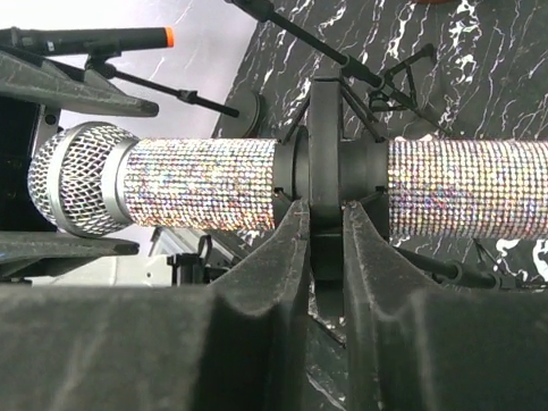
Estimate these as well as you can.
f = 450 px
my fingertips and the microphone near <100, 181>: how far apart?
Around 9.9 cm, I'd say.

